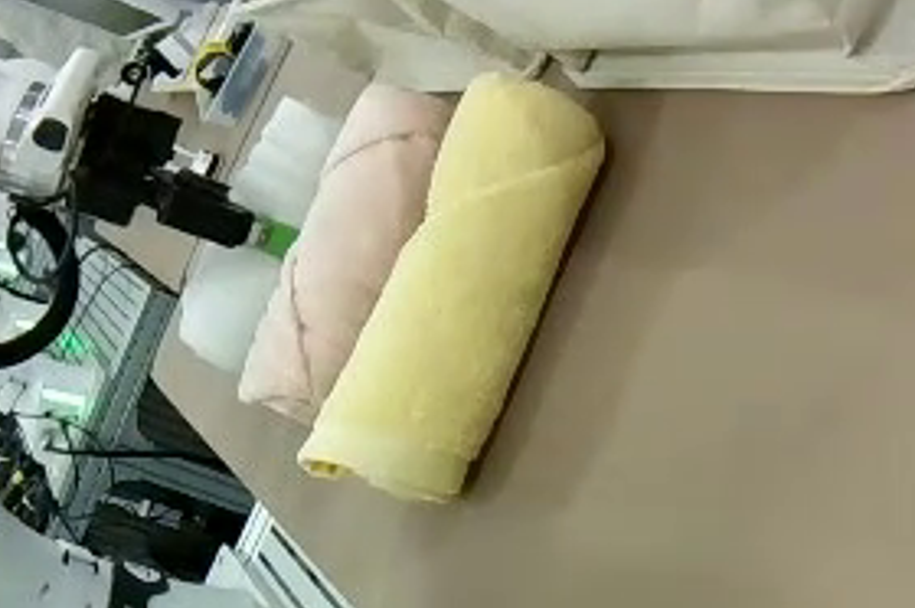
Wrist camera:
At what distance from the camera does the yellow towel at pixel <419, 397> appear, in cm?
approx. 55.9 centimeters

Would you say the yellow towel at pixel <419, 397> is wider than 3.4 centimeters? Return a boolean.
true

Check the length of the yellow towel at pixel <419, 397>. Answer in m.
approx. 0.210 meters

